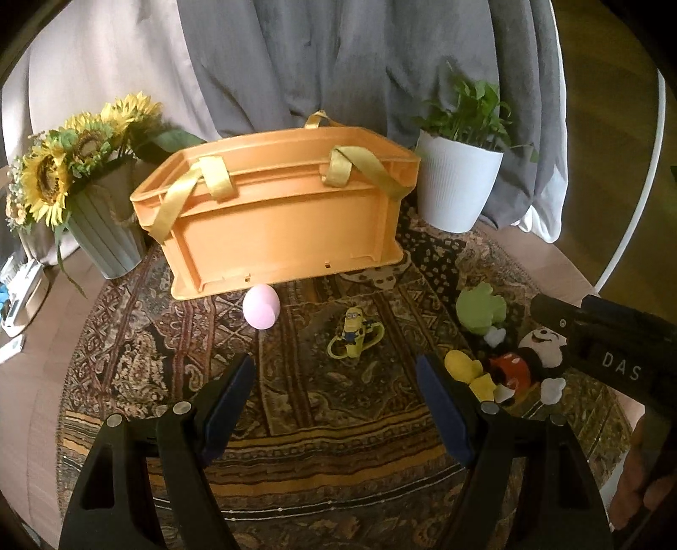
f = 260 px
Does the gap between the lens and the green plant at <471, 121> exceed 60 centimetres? nope
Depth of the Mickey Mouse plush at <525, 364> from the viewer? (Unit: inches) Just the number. 6.9
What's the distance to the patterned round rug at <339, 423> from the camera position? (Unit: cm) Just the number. 18.8
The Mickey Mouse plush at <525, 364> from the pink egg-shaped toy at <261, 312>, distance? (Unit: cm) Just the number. 24.8
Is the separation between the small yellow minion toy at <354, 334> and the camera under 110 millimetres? nope
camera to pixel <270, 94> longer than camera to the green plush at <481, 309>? yep
